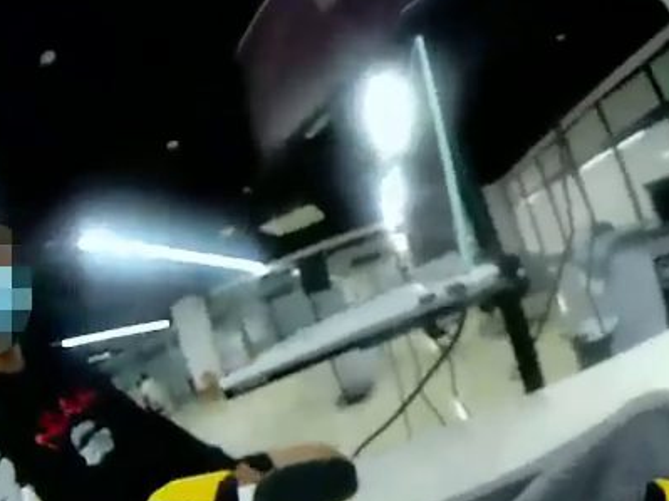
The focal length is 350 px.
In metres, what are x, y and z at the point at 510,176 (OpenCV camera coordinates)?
(2.432, -1.152, 4.603)

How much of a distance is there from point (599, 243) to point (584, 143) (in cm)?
256.9

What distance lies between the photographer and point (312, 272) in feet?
12.377

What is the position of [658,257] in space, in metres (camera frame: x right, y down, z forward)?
(1.612, -0.055, 1.264)

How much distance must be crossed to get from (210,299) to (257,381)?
4.765 m

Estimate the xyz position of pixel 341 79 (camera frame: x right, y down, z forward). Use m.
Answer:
(-0.005, -0.247, 0.475)

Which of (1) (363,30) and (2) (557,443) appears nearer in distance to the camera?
(2) (557,443)

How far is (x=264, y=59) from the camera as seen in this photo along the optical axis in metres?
0.627

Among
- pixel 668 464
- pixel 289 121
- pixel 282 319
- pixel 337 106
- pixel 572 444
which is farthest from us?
pixel 282 319

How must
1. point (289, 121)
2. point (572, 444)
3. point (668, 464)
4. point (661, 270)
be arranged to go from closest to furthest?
point (668, 464)
point (572, 444)
point (289, 121)
point (661, 270)

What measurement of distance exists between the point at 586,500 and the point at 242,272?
479.5 cm

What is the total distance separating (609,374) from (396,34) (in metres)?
0.443

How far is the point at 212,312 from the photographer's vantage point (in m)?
4.697

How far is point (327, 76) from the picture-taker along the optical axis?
49.0 cm

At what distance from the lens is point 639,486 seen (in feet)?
0.299

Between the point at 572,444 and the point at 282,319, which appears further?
the point at 282,319

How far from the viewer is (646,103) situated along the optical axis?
228.3 cm

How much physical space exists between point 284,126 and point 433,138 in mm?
378

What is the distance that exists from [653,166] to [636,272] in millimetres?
2103

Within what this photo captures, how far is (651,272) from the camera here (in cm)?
126.7

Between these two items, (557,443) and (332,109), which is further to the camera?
(332,109)

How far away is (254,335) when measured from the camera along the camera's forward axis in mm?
4563

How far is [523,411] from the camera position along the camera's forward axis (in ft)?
0.835
